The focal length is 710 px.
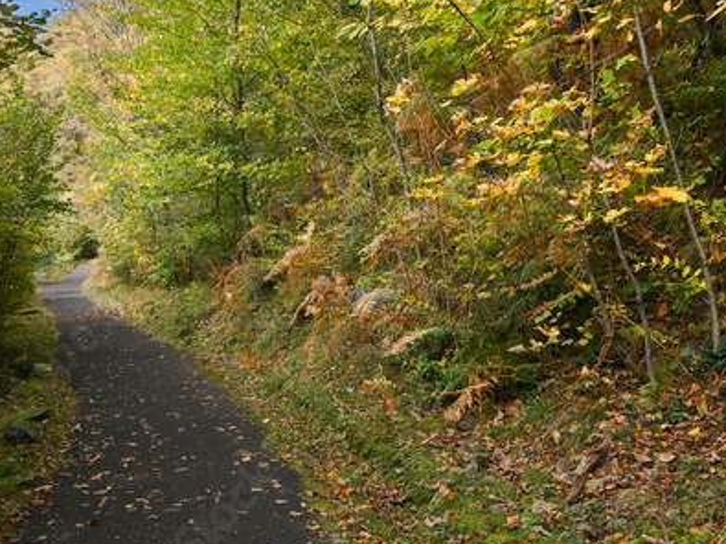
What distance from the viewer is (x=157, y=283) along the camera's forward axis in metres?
20.0

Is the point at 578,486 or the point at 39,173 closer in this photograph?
the point at 578,486

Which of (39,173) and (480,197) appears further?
(39,173)

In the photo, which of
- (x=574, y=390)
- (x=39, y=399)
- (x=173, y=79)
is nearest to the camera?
(x=574, y=390)

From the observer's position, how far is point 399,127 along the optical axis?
8.44 metres

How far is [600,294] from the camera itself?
686 centimetres

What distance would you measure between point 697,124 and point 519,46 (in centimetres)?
244

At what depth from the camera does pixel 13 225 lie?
1014 centimetres

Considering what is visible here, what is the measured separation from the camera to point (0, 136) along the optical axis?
10151 mm

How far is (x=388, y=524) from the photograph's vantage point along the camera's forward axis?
607 cm

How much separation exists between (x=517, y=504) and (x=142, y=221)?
15962mm

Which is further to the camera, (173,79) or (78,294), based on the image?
(78,294)

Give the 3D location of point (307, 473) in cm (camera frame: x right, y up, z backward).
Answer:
(-63, -203, -738)

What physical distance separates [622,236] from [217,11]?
8723 mm

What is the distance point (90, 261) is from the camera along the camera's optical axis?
36998mm

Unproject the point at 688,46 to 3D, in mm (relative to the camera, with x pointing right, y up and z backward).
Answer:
(3226, 2324, -7746)

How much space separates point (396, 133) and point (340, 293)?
2.54 meters

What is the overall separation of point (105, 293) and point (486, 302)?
19939 millimetres

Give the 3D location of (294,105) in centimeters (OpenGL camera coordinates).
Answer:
(-110, 254, -1067)

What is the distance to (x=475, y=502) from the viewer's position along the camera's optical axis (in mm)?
5893

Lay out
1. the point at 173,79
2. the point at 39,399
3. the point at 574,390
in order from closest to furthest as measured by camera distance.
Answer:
the point at 574,390 < the point at 39,399 < the point at 173,79

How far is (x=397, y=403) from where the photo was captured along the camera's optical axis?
817cm

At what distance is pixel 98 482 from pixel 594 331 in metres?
5.27
